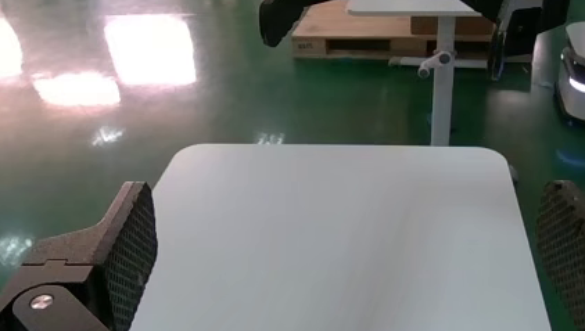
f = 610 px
From where the picture was taken, the surface at (132, 143) is about 2.36 m away.
The surface at (563, 162) and the surface at (33, 193) are 1.75 m apart.
From the look of it, the surface at (71, 187) is 2.12 m from the camera.
The surface at (33, 193) appears at a camera distance of 2.09 m.
